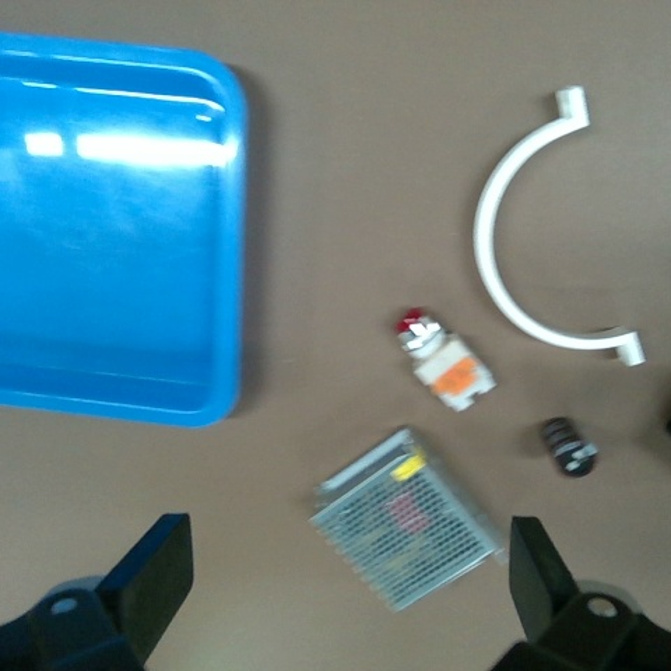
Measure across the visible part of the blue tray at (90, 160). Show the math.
Physical size ≈ 26.2 cm
Edge pixels: (81, 413), (90, 42)
Size in the image = √((90 - 81)² + (413 - 42)²) = 371 px
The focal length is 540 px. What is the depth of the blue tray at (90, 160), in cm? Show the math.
Depth = focal length · physical size / size in the image = 540 · 26.2 / 371 = 38.1 cm
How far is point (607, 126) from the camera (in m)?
0.371
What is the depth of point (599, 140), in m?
0.374
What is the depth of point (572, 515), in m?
0.453
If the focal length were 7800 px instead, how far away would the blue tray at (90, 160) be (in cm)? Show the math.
Depth = focal length · physical size / size in the image = 7800 · 26.2 / 371 = 550.8 cm
